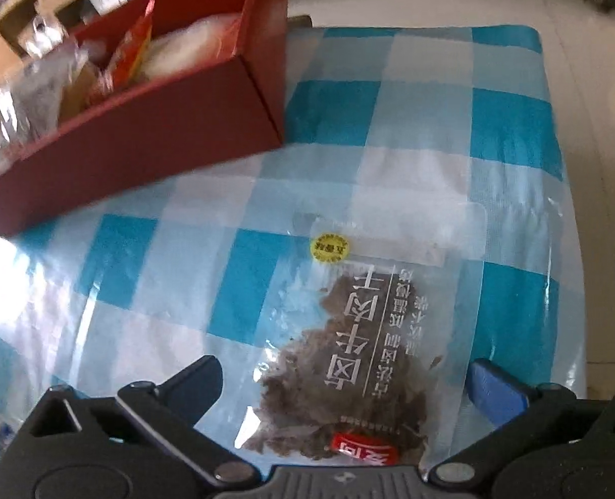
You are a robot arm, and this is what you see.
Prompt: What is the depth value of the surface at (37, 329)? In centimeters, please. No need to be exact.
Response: 21

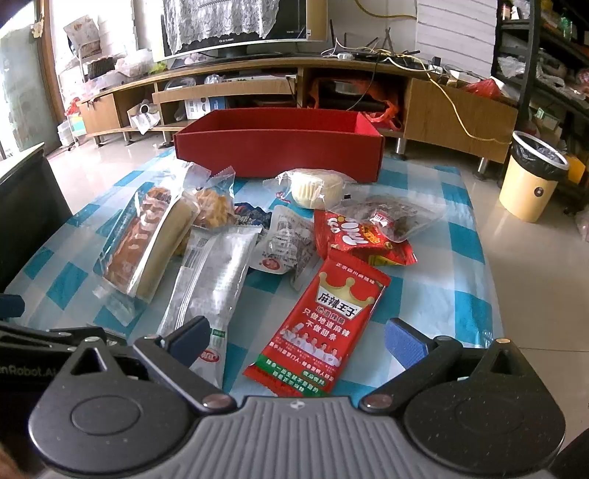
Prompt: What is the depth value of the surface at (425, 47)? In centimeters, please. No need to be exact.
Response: 86

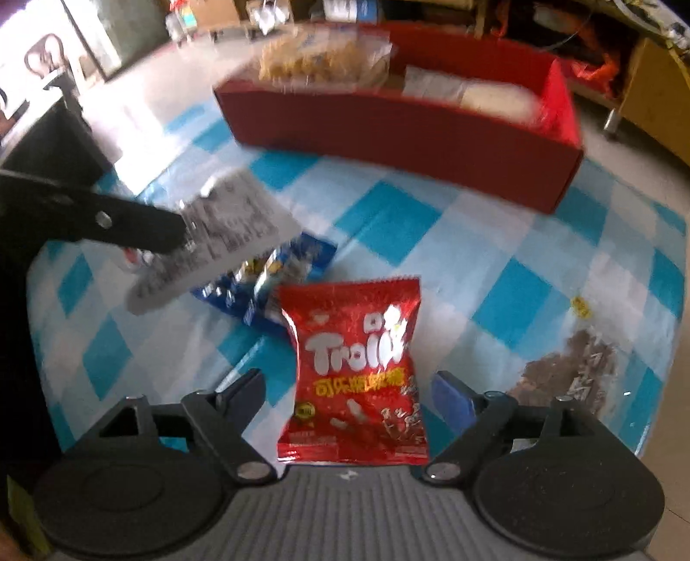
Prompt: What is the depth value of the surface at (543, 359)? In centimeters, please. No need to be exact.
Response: 15

